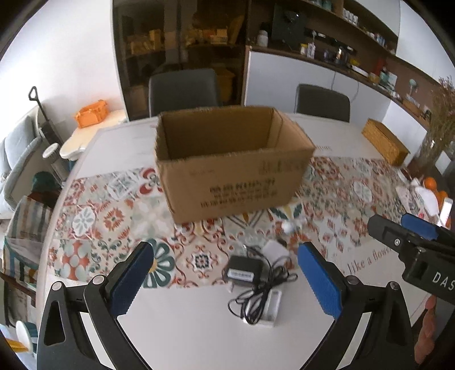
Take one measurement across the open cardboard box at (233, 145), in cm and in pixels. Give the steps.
Real size ≈ 20.5 cm
Edge pixels: (230, 106), (240, 214)
Size in the image = √((240 − 230)² + (214 − 106)²) = 108 px
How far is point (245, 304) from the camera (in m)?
0.208
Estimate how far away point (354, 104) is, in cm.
101.3
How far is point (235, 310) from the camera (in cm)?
22.2
